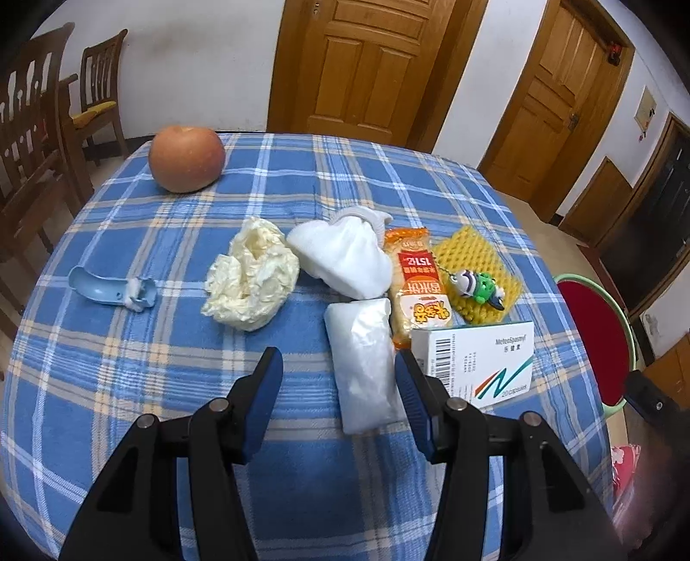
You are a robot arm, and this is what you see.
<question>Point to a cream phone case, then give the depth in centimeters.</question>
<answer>not found</answer>
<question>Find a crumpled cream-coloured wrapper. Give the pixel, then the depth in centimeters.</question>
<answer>(252, 276), 12 cm</answer>
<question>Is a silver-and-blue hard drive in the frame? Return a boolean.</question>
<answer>false</answer>
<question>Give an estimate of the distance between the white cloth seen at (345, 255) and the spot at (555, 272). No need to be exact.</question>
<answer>183 cm</answer>
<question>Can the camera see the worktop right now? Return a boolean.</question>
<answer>true</answer>
